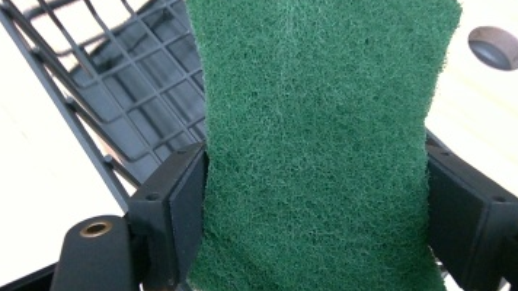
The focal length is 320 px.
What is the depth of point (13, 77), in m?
0.22
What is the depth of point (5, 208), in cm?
18.5
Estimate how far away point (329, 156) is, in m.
0.08
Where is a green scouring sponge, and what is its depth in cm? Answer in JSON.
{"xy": [323, 48], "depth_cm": 8.2}
